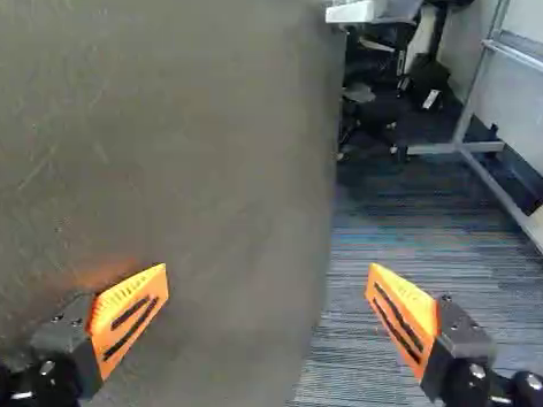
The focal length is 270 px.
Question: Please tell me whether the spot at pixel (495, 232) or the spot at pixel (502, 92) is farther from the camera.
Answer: the spot at pixel (502, 92)

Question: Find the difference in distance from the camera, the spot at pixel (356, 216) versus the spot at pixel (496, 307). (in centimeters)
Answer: around 41 centimeters

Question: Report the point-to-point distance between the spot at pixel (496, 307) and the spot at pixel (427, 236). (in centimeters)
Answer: around 38 centimeters

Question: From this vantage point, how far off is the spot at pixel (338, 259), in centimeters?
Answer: around 126 centimeters

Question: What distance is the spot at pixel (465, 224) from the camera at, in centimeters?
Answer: around 136 centimeters

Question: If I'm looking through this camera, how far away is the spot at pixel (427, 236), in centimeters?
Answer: around 133 centimeters

